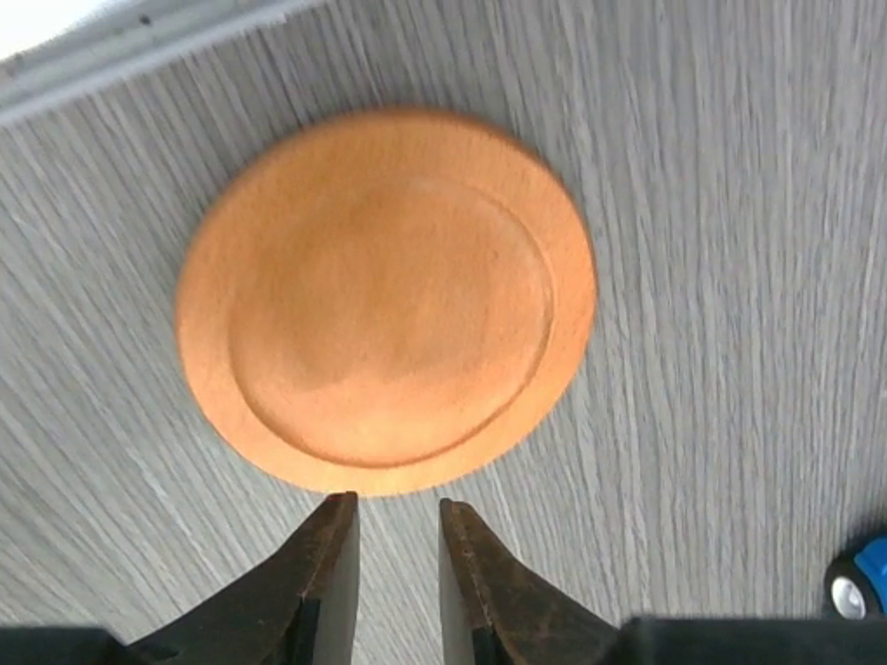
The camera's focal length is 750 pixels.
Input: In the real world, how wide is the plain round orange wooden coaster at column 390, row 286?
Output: About 8.8 centimetres across.
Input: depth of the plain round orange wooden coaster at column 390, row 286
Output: 15.4 centimetres from the camera.
